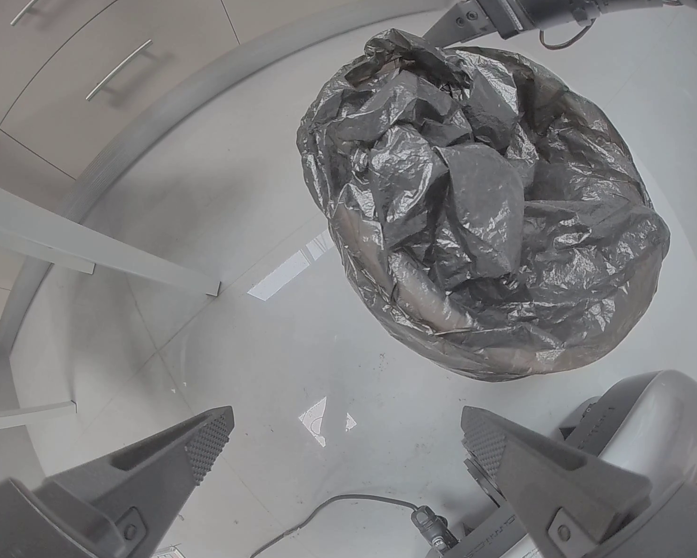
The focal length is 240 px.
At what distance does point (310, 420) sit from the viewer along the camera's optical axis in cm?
32.1

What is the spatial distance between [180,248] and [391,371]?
40.7 cm

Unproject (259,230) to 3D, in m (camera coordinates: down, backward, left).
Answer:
(-0.079, -0.381, 0.144)

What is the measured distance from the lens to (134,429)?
30.8 centimetres

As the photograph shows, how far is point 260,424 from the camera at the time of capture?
0.32 metres

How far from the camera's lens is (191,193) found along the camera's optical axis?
398 millimetres

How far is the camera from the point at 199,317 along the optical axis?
13.87 inches

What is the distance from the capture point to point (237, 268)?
368mm

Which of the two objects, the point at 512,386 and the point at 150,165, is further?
the point at 150,165

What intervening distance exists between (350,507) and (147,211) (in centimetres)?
65.4

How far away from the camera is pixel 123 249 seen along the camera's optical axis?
189 millimetres

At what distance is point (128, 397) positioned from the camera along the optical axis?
321 mm

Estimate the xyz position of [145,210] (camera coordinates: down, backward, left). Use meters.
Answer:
(-0.144, -0.394, 0.407)

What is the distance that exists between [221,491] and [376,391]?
0.32m

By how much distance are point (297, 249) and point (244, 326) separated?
14.4 cm

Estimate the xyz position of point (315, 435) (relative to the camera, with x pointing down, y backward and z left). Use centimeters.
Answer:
(23.0, -31.6, 4.8)

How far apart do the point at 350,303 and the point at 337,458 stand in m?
0.24

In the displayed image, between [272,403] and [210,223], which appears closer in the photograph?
[272,403]

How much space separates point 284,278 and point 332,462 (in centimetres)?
29.1

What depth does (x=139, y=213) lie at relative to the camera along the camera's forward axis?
0.39 metres

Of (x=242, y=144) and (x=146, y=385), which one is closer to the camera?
(x=146, y=385)
